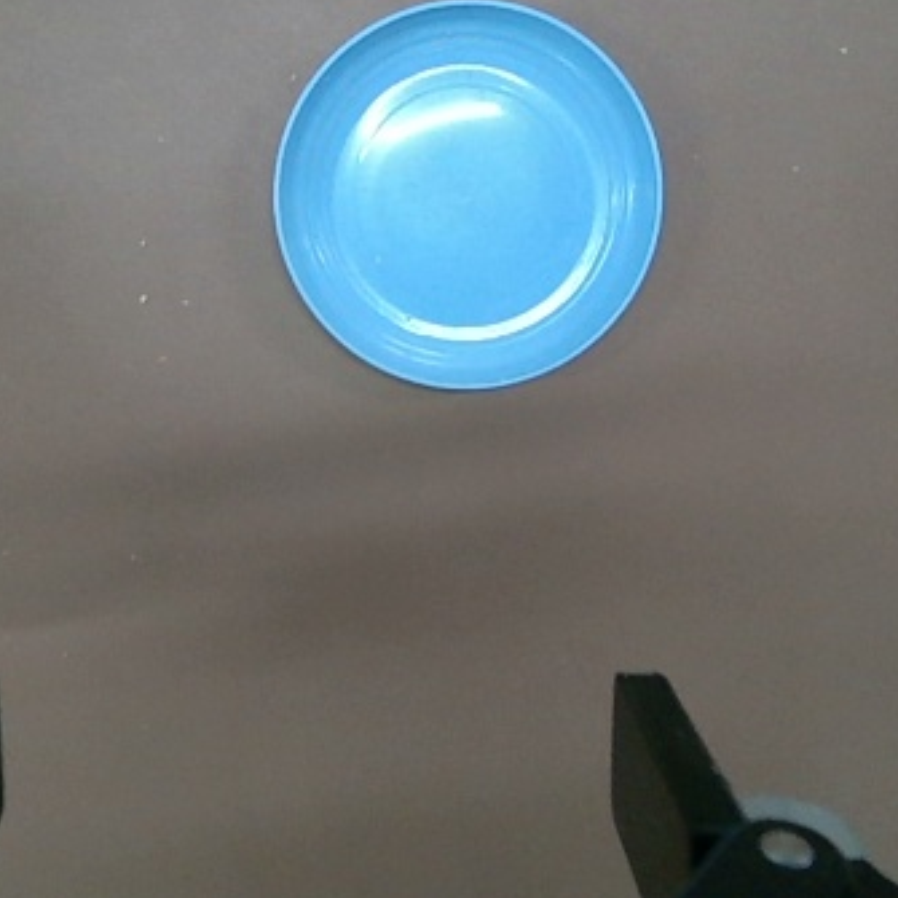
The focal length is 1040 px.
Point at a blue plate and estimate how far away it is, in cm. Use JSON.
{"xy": [470, 186], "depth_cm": 54.6}
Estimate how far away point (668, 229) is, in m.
0.556
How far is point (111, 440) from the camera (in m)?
0.565
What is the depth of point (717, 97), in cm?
54.9
